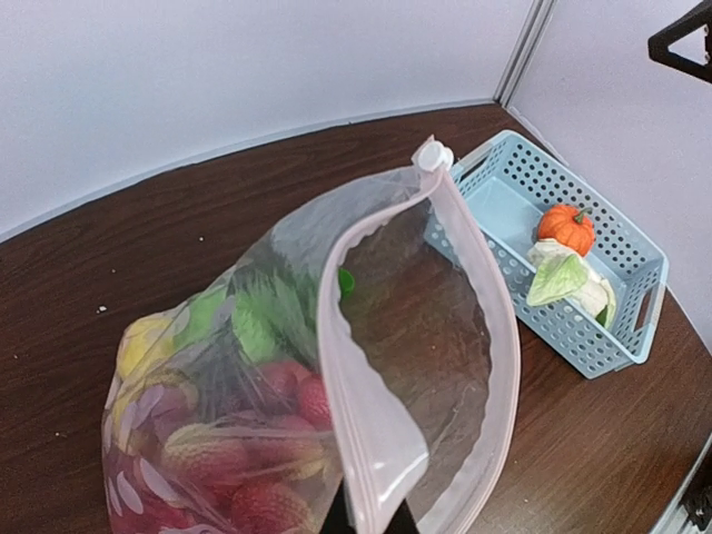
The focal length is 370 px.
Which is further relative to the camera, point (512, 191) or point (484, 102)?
point (484, 102)

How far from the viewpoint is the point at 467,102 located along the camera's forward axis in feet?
2.18

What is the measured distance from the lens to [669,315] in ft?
1.48

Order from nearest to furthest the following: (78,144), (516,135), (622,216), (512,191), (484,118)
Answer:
(78,144)
(622,216)
(516,135)
(512,191)
(484,118)

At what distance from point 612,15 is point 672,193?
322 millimetres

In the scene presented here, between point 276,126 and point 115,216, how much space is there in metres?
0.27

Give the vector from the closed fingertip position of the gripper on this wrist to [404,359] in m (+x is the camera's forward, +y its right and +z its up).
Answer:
(0.265, 0.037, -0.026)

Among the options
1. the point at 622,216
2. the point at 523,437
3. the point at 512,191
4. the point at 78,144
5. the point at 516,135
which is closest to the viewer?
the point at 523,437

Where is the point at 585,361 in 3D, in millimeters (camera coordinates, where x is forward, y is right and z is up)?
(355, 241, -90)

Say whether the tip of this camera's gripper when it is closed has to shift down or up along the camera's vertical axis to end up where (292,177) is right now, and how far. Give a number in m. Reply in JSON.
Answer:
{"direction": "up", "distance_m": 0.184}

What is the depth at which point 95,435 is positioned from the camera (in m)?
0.27

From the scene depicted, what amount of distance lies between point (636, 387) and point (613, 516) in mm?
168

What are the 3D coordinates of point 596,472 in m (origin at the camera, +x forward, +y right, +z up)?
(0.315, 0.251, -0.210)

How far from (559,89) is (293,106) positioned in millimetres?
499

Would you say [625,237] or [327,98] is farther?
[327,98]

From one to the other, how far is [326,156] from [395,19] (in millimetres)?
235

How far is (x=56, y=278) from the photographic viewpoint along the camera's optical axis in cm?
33.8

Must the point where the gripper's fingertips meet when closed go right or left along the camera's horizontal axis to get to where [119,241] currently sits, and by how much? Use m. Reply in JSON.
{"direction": "left", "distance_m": 0.294}

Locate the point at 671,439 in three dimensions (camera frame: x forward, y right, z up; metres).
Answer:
(0.342, 0.397, -0.209)

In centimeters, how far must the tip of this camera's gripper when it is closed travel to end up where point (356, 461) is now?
2.1

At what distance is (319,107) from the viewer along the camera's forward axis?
1.736ft

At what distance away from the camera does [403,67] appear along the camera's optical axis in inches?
21.22

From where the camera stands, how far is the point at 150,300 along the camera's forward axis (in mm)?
349

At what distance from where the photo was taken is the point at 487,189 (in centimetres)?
51.5

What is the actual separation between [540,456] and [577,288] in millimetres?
173

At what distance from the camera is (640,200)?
53.0 centimetres

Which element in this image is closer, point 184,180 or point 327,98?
point 184,180
